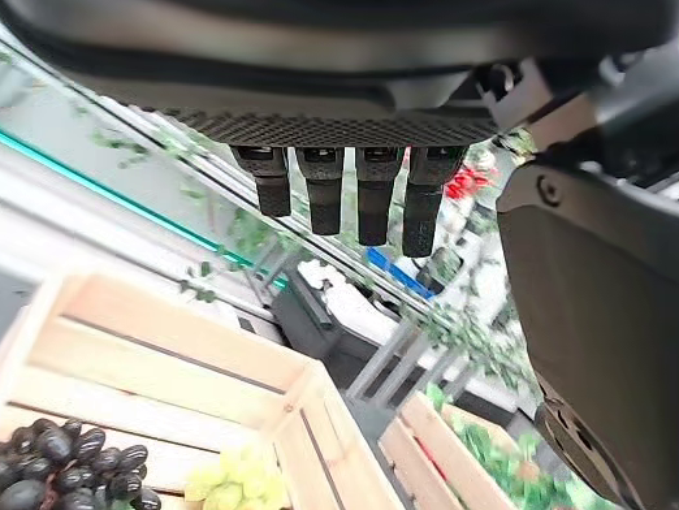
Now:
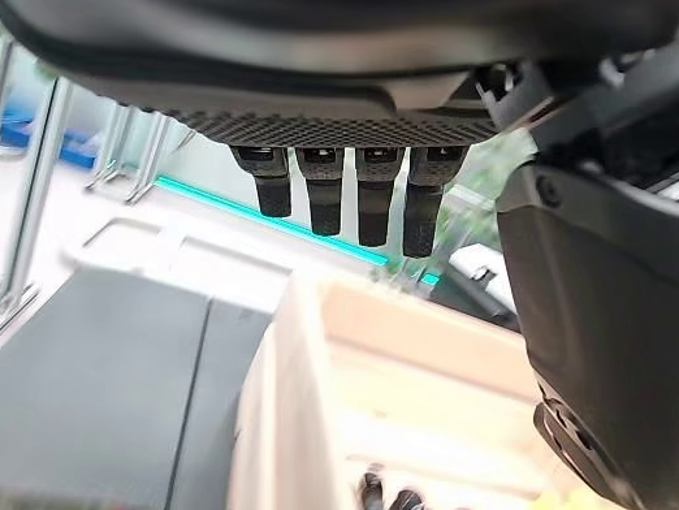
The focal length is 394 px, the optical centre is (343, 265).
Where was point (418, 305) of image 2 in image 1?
[178, 306]
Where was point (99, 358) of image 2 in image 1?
out of view
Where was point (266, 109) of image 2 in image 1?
on the gripper
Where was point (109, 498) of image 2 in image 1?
out of view
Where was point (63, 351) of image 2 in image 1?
out of view
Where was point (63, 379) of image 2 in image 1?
out of view
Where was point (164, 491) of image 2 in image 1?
out of view
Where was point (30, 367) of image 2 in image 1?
out of view
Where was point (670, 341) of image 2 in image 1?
on the gripper
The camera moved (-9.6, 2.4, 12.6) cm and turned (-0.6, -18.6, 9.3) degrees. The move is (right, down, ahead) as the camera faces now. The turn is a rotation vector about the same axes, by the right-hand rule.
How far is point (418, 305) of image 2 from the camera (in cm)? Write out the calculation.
Same point in image 1: (178, 306)
Lens distortion: small
Without the rotation = (178, 306) rotated by (0.6, 18.6, -9.3) degrees = (322, 313)
Parallax in x = 322 - 418 = -96 px
Pixels from centre = 322 - 343 = -21 px
Depth = (focal length * move right - pixels from centre * move ahead) / parallax = (394 * (-9.6) - (-21) * 12.6) / (-96) = (-3782.4 - (-264.6)) / (-96) = -3517.8 / (-96) = 36.6 cm
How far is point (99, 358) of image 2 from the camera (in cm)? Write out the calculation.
Same point in image 1: out of view, so can't triangulate
Estimated depth ≈ 32.5 cm
